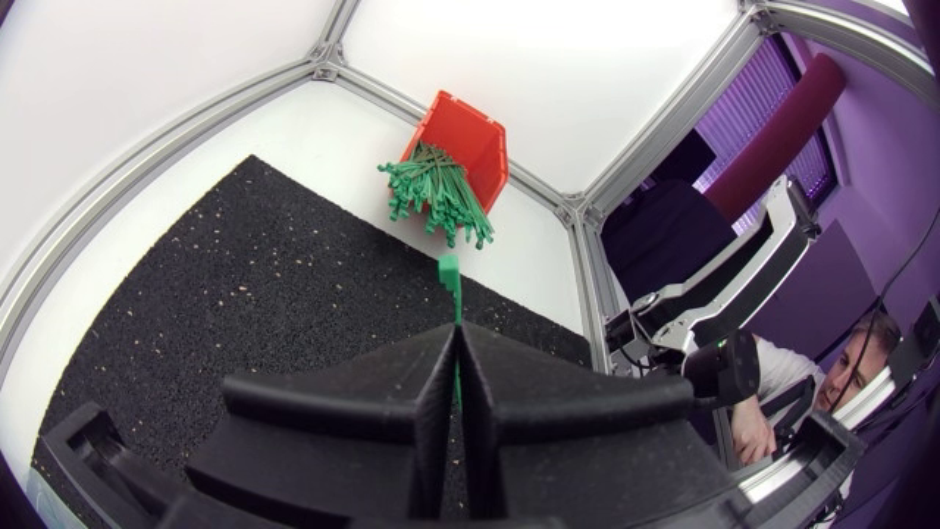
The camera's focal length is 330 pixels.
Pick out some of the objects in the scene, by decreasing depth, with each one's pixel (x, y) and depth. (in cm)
- red plastic bin: [473, 140], 60.9 cm
- black rubber mat: [263, 272], 29.6 cm

